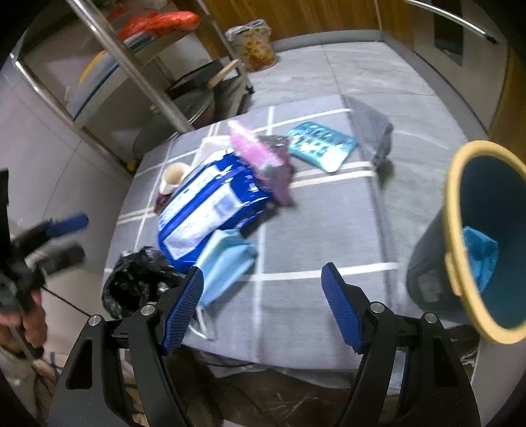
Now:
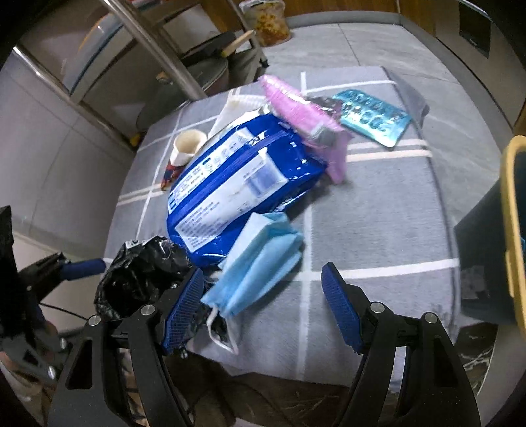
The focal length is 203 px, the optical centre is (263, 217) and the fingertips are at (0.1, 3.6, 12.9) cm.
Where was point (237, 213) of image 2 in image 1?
[207, 230]
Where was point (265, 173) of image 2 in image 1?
[227, 200]
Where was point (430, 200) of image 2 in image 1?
[366, 214]
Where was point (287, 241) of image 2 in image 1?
[239, 251]
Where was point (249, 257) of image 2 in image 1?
[210, 262]
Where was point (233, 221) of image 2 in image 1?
[206, 237]
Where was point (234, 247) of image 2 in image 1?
[201, 255]
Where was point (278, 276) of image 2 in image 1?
[233, 277]
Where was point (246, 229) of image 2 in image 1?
[210, 241]
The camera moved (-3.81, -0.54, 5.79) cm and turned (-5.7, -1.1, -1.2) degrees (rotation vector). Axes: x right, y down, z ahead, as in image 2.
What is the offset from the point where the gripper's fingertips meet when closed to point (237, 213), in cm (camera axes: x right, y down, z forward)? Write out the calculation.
Match in image 1: (207, 230)
Lens distortion: small
Corrected for the turn = (207, 230) rotated by (5.7, 1.1, 1.2) degrees = (211, 209)
Disparity in x = 211 - 237 = -26 px
Pixels from centre = 211 - 263 = -52 px
Depth = (focal length × move right - pixels from centre × move ahead) / disparity = (203 × (-3.81) - (-52) × 5.79) / (-26) = (-773.43 - (-301.08)) / (-26) = -472.35 / (-26) = 18.2 cm
Right of the camera = (x - centre x) × depth / focal length = (237 - 263) × 18.2 / 203 = -2.3 cm
Down from the camera = (y - centre y) × depth / focal length = (213 - 217) × 18.2 / 203 = -0.4 cm
From the fingertips = (right, down, depth) - fingertips = (-2.3, -0.4, 18.2) - (0.1, 3.6, 12.9) = (-2.4, -4.0, 5.3) cm
Between the fingers? no
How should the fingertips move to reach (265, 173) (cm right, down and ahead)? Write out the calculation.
Match in image 1: (227, 200)
Lens distortion: small
Corrected for the turn = (227, 200) rotated by (5.7, 1.1, 1.2) degrees = (231, 179)
Disparity in x = 231 - 265 = -34 px
Pixels from centre = 231 - 263 = -32 px
Depth = (focal length × move right - pixels from centre × move ahead) / disparity = (203 × (-3.81) - (-32) × 5.79) / (-34) = (-773.43 - (-185.28)) / (-34) = -588.15 / (-34) = 17.3 cm
Right of the camera = (x - centre x) × depth / focal length = (265 - 263) × 17.3 / 203 = 0.2 cm
Down from the camera = (y - centre y) × depth / focal length = (173 - 217) × 17.3 / 203 = -3.7 cm
From the fingertips = (right, down, depth) - fingertips = (0.2, -3.7, 17.3) - (0.1, 3.6, 12.9) = (0.1, -7.3, 4.4) cm
Between the fingers? no
